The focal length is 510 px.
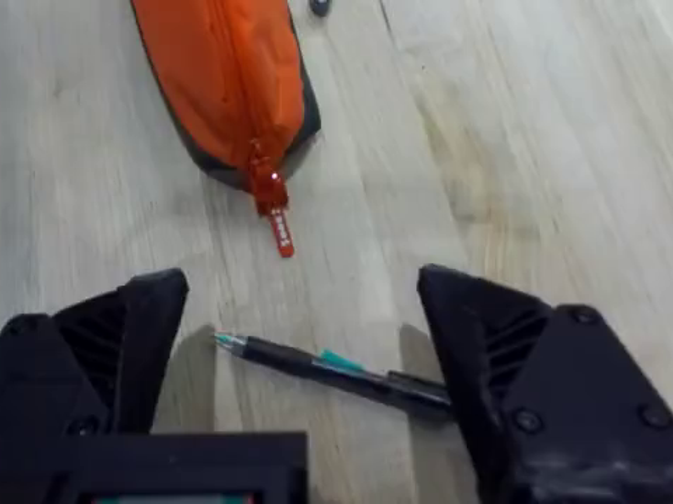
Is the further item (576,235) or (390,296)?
(576,235)

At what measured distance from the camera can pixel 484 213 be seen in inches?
11.76

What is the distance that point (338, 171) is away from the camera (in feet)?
0.976

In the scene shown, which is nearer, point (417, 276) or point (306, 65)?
point (417, 276)

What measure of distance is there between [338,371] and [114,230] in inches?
5.61

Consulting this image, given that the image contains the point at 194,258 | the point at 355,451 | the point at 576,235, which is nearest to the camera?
the point at 355,451

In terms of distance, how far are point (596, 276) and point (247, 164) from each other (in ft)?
0.656

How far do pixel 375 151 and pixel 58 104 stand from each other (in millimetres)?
190

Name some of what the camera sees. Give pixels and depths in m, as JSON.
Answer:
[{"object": "dark pen", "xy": [334, 370], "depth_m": 0.253}]

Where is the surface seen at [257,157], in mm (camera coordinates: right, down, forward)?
(-40, -48, 255)

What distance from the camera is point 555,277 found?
0.291 metres

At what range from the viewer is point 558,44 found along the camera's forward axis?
13.53 inches

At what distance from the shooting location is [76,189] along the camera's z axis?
277mm

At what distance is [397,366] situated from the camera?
266 mm

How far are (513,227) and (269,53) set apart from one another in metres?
0.164

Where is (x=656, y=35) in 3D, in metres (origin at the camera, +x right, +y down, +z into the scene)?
(0.212, -0.144, 0.354)

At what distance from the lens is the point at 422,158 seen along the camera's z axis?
1.004 ft

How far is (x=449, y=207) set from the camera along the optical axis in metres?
0.297
